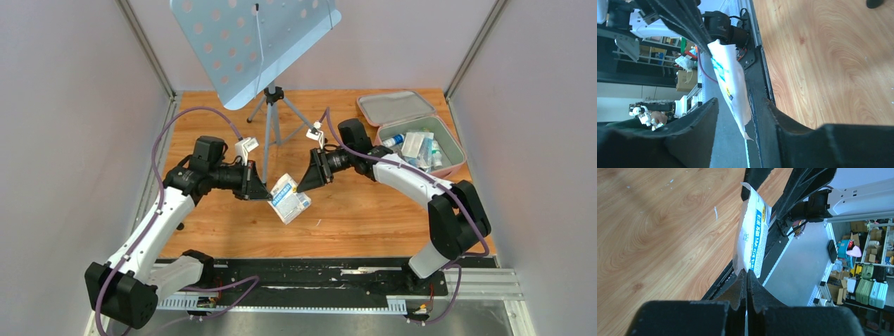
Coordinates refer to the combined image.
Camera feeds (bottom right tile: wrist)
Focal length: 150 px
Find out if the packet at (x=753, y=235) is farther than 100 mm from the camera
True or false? True.
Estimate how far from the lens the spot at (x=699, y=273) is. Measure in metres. I'd estimate 0.330 m.
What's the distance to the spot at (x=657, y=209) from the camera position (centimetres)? It's 26.5 cm away.
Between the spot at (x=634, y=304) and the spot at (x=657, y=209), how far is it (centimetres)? Estimated: 16.7 cm.
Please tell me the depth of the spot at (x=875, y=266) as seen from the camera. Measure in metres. The depth is 3.612 m.
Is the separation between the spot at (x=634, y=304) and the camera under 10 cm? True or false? False.
